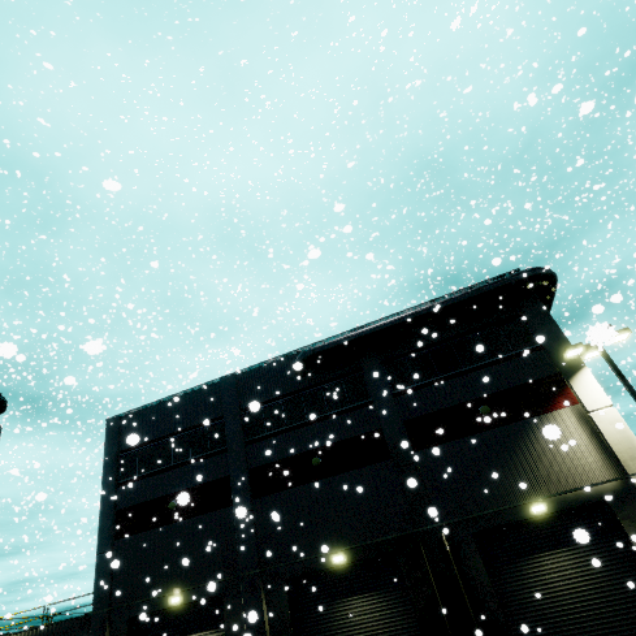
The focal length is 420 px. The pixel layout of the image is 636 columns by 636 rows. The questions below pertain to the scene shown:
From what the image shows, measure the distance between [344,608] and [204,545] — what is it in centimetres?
699

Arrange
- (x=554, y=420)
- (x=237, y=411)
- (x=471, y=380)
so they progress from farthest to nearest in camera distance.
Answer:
1. (x=237, y=411)
2. (x=471, y=380)
3. (x=554, y=420)

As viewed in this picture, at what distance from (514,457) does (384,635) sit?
28.4ft

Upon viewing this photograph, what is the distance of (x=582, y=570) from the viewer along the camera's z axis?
1555 cm

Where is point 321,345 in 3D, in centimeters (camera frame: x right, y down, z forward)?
(13, 157, 2160)

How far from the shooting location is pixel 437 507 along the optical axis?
17.5 meters

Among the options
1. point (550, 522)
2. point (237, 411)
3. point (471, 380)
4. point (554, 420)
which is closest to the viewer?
point (550, 522)

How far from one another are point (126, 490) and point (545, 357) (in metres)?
22.3

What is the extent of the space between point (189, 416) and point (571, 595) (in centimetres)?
1864

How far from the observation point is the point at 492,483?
57.2ft

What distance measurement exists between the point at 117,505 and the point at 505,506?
1912cm

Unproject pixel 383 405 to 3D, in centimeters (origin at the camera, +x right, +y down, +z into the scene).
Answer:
(304, 432, 2018)

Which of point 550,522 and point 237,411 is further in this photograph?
point 237,411

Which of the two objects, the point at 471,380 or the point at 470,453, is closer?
the point at 470,453

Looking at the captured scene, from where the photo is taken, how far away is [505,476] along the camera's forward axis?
1742 cm

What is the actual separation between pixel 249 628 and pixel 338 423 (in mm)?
9357

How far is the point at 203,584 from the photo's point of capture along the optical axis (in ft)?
59.9

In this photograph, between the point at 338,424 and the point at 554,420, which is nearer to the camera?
the point at 554,420

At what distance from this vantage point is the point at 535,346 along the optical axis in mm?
19760

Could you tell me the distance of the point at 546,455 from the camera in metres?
17.4

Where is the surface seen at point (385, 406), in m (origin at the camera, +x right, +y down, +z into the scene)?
(3.15, 4.36, 20.11)

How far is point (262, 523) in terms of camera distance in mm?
19159

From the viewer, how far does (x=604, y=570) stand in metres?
15.4
